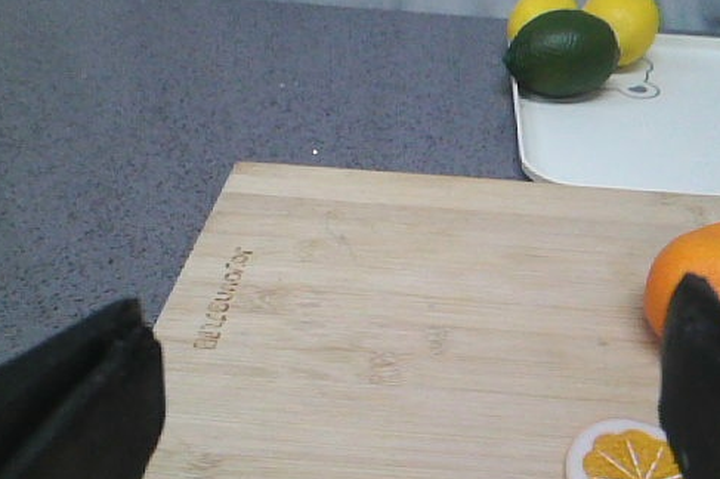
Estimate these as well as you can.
The green fruit at column 564, row 55 less wide than 33 millimeters?
Nope
Need to know the nearer one: the orange slice at column 623, row 470 or the green fruit at column 564, row 55.
orange slice
